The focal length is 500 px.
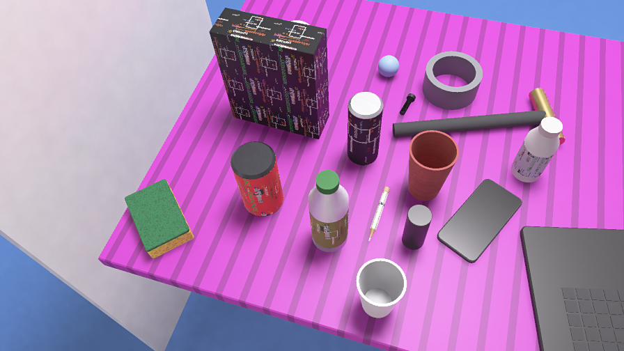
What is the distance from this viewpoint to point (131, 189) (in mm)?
1111

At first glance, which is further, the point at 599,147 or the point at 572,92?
the point at 572,92

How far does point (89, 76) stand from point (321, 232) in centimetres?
51.9

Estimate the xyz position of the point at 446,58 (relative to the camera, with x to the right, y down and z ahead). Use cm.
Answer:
(24.6, -21.5, 91.4)

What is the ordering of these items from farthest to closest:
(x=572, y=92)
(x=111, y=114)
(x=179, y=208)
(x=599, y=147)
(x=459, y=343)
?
(x=111, y=114) > (x=572, y=92) > (x=599, y=147) > (x=179, y=208) > (x=459, y=343)

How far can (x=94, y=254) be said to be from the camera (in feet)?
3.388

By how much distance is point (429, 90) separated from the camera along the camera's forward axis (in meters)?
0.899

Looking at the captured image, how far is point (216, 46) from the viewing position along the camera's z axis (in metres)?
0.770

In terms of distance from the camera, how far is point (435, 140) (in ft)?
2.491

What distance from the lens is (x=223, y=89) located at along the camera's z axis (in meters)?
0.959

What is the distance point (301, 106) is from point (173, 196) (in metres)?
0.253

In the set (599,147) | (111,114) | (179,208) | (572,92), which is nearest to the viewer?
(179,208)

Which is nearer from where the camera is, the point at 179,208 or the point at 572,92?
the point at 179,208

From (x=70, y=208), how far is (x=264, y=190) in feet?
1.395

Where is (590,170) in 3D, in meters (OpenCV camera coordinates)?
(0.459, -0.007, 0.822)

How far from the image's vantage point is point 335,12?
1.061 m

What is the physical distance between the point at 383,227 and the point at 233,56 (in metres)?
0.355

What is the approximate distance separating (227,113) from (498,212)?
50.5 cm

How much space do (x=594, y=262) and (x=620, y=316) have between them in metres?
0.079

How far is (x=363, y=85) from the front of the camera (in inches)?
37.27

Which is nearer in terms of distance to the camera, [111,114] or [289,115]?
[289,115]

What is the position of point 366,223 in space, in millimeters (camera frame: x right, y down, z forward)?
(87, 77, 790)

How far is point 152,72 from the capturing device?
108.4 centimetres
